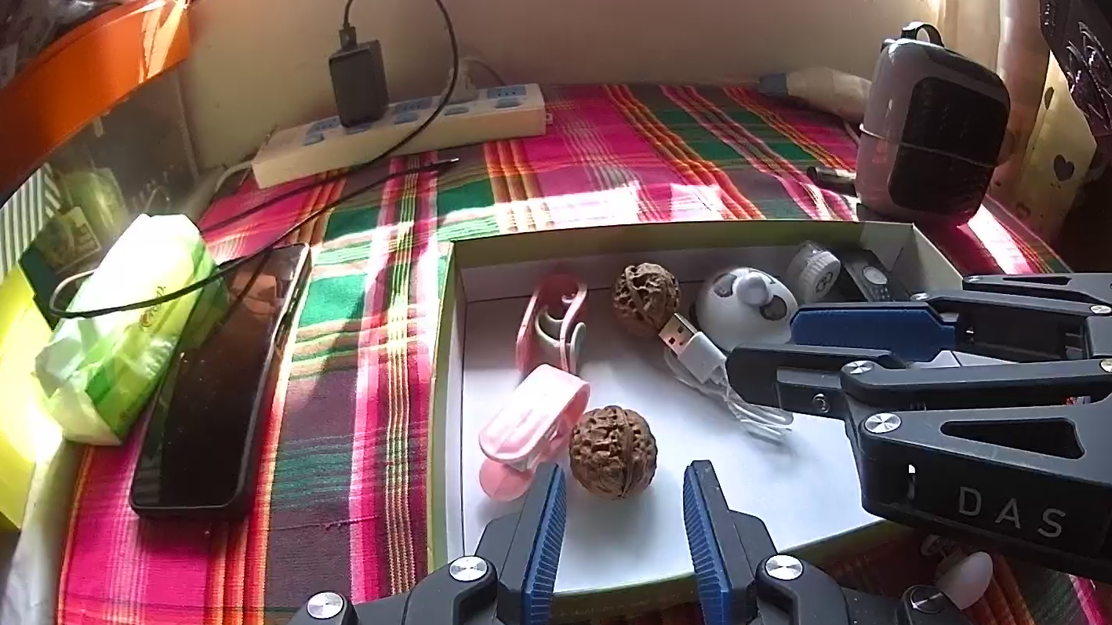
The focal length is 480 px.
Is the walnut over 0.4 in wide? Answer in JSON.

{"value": true}

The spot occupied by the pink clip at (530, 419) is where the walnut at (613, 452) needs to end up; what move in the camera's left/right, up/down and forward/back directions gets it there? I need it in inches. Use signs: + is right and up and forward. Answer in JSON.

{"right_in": -1.0, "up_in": 0.3, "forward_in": 0.1}

